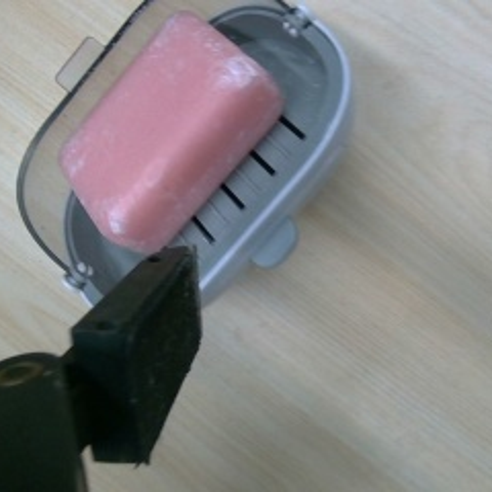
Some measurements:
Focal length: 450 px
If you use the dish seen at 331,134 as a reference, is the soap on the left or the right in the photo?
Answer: left
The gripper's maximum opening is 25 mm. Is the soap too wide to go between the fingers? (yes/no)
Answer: yes
